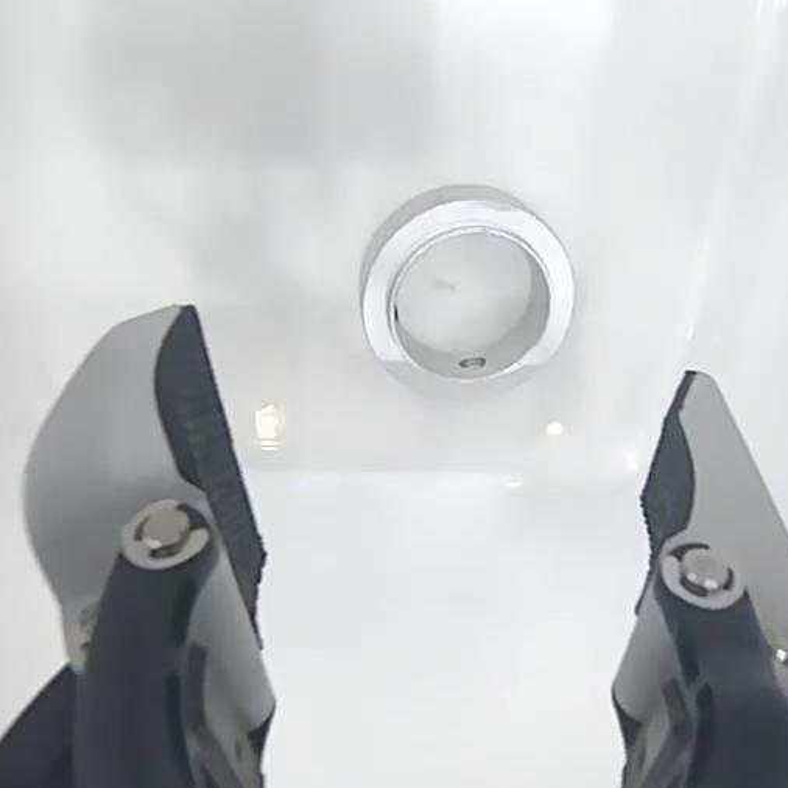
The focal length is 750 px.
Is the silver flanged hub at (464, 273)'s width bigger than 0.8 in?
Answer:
yep
